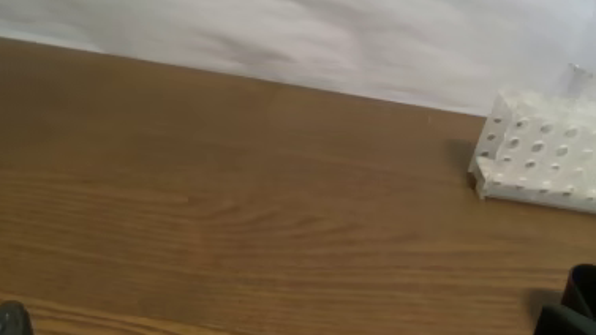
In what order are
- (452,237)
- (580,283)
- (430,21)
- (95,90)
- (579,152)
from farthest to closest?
(430,21), (95,90), (579,152), (452,237), (580,283)

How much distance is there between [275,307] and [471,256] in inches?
6.65

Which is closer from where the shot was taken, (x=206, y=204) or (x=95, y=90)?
(x=206, y=204)

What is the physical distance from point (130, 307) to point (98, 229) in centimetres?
7.8

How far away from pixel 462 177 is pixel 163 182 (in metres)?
0.29

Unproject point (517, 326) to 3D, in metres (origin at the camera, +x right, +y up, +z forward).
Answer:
(0.146, -0.106, 0.351)

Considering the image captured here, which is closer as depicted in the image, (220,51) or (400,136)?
(400,136)

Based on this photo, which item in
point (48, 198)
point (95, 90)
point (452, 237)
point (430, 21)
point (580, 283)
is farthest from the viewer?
point (430, 21)

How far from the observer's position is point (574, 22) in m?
0.58

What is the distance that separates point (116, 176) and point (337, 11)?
0.32 m

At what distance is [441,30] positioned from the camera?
1.943ft

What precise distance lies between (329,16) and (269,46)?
0.08m

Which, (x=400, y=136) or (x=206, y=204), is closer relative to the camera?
(x=206, y=204)

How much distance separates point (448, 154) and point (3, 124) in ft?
1.44

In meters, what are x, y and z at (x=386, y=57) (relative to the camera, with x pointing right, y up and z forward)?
(0.106, 0.132, 0.613)

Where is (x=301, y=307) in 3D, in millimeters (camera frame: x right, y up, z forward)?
(2, -90, 334)

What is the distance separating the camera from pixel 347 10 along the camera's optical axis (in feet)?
1.92

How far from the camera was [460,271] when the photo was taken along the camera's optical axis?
0.39 metres

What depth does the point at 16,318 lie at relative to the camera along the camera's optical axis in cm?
9.3

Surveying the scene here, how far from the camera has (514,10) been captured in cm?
57.7

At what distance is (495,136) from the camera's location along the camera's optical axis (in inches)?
18.51

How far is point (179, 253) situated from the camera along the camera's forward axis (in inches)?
14.05

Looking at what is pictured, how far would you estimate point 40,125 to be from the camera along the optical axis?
466 millimetres
